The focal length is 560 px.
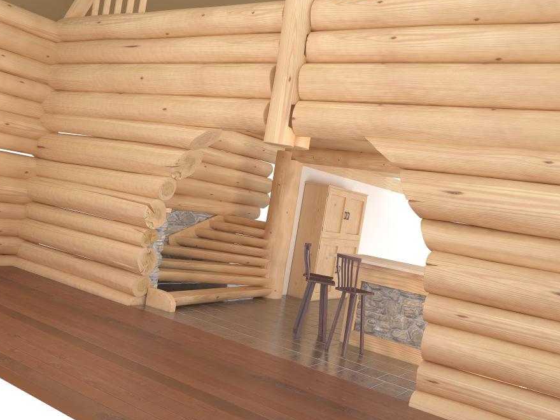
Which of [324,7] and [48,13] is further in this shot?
[48,13]

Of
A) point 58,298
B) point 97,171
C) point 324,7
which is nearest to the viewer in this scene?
point 324,7

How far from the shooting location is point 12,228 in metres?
10.1

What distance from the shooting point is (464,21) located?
6068mm

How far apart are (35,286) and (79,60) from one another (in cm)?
393

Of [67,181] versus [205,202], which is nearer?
[67,181]

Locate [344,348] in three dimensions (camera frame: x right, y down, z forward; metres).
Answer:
(0.86, 1.84, 7.45)

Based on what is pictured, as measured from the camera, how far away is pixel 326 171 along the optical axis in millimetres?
12452

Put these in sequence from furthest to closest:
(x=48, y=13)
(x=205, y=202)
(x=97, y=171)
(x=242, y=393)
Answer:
(x=205, y=202), (x=48, y=13), (x=97, y=171), (x=242, y=393)

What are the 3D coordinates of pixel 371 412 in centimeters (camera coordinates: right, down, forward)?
(88, 196, 541)

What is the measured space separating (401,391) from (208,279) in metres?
4.52

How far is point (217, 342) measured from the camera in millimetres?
7108

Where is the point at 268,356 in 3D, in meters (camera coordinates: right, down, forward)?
(-0.14, 1.78, 6.86)

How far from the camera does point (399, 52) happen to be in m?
6.42

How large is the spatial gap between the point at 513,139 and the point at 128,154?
18.7 ft

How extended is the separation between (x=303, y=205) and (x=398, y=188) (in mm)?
4883

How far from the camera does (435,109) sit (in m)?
6.08

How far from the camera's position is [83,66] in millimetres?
9636

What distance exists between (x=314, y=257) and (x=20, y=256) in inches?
217

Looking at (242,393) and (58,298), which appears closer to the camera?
(242,393)

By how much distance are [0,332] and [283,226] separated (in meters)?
5.96

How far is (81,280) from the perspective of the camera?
29.9 feet

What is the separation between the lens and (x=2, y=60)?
941cm
